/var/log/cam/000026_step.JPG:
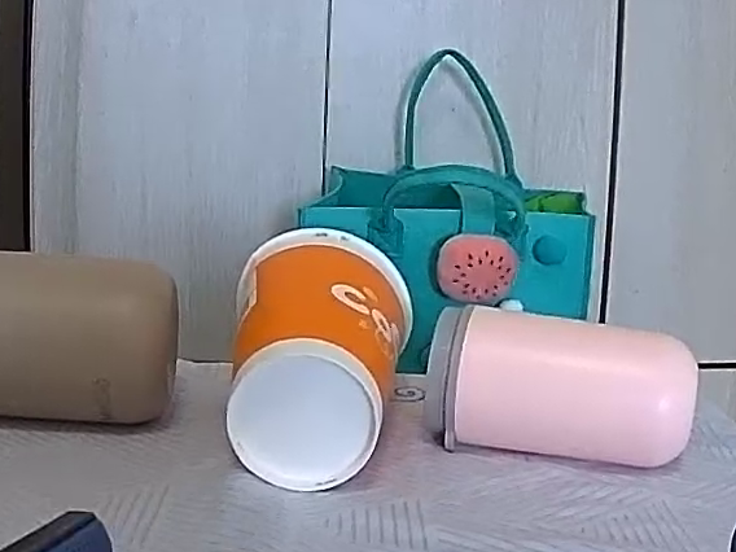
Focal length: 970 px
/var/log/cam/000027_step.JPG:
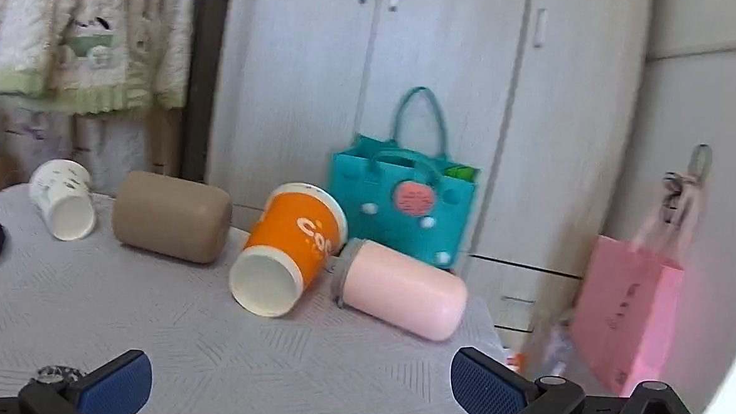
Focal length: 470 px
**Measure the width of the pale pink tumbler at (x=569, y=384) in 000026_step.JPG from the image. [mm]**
Roughly 60 mm.

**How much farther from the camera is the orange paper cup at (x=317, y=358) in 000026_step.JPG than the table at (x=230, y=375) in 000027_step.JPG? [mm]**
50 mm.

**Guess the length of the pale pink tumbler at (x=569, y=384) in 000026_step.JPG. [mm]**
Roughly 115 mm.

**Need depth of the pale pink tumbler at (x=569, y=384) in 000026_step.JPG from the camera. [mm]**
Roughly 404 mm.

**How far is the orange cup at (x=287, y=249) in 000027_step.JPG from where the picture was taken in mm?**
Roughly 378 mm.

